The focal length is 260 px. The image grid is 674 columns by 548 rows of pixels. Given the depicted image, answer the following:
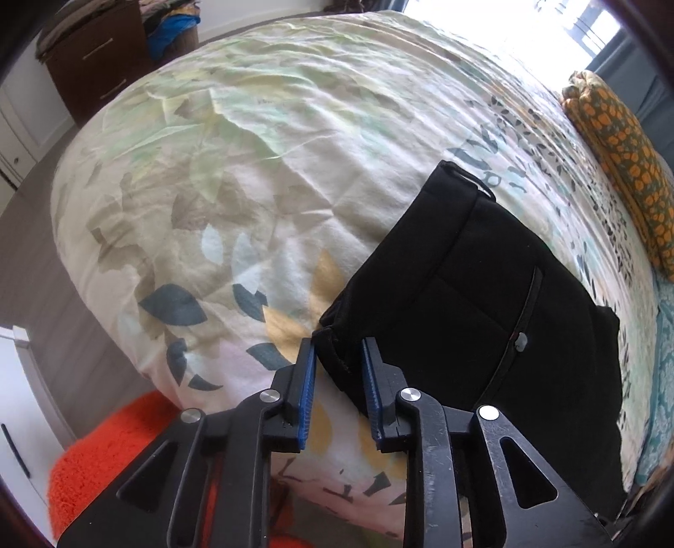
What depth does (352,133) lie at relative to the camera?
206 millimetres

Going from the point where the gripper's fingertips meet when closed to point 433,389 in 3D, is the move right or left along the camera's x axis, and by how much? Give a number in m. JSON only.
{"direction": "right", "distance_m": 0.054}

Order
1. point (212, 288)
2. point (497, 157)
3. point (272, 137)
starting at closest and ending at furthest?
point (212, 288), point (272, 137), point (497, 157)

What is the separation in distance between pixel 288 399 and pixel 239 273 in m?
0.09

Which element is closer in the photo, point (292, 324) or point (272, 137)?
point (292, 324)

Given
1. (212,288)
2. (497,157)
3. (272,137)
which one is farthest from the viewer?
(497,157)

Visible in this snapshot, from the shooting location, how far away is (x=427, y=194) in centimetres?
14.8

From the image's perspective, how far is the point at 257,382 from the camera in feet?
0.40

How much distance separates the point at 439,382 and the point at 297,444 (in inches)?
3.60

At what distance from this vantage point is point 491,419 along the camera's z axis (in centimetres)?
6.0

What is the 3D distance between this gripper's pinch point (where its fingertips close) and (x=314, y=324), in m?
0.02

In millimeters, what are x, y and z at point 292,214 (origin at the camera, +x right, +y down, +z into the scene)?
(-27, -43, 167)

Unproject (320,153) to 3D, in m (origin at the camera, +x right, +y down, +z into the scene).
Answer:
(-0.010, -0.099, 0.189)

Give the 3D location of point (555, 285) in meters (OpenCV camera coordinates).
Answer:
(0.172, 0.005, 0.148)

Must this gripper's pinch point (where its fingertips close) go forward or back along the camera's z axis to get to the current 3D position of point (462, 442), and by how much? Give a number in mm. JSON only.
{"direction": "back", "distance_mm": 69}

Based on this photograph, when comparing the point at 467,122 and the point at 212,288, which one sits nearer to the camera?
the point at 212,288

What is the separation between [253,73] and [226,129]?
0.11 m

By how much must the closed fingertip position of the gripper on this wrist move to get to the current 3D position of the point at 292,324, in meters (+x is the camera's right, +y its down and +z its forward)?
(-0.023, -0.010, 0.009)

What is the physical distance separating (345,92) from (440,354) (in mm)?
269

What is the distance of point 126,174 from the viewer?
0.505 ft

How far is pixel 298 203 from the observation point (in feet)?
0.56

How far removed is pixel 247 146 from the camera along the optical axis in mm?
180

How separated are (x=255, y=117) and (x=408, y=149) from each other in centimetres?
14.4

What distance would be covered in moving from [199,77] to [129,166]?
0.15 meters

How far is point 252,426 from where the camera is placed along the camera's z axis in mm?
61

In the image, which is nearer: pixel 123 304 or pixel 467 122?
pixel 123 304

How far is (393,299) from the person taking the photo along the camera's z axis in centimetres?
13.0
